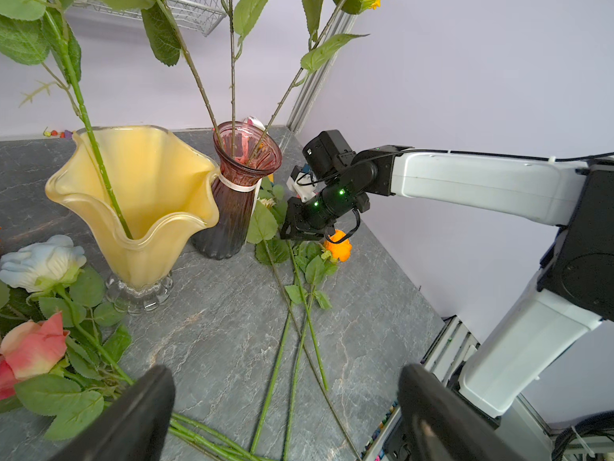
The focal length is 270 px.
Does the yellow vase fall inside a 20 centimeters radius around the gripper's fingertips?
no
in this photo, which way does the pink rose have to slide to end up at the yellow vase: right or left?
right
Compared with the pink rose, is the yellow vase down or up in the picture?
up
